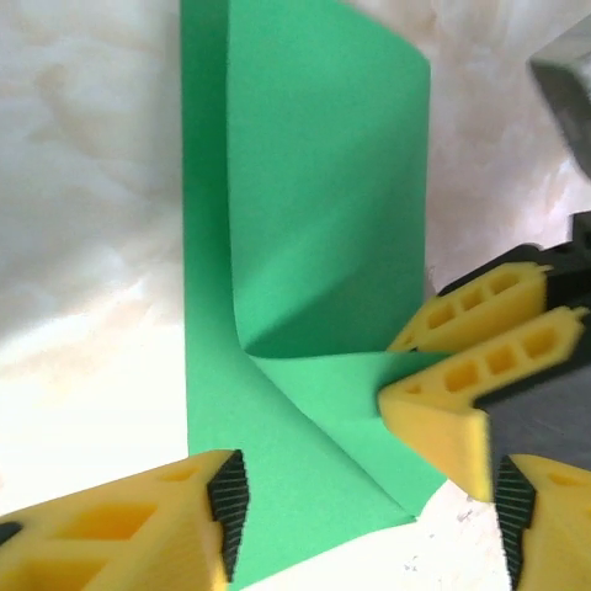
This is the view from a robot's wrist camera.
The sheet seen at (304,222) left of the gripper?
Answer: yep
How far should the end effector advance along its axis to be level with the sheet seen at (304,222) (centimeters)? Round it.
Answer: 9
In the camera on the hand, the sheet seen at (304,222) is how much up or down from the gripper center line (centimeters)? Round it. Count up as positive.
Answer: 2
